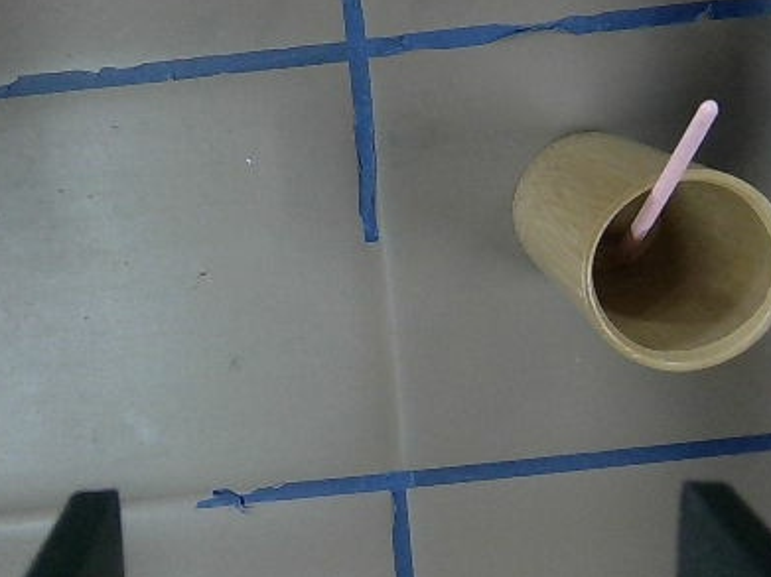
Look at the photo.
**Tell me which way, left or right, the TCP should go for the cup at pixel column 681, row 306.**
right

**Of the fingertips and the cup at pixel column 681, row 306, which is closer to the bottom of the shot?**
the fingertips

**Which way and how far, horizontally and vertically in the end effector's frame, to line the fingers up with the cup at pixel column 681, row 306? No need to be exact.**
6 inches to the right, 1 inch down

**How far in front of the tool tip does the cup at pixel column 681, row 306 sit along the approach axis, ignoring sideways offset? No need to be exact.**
10 inches

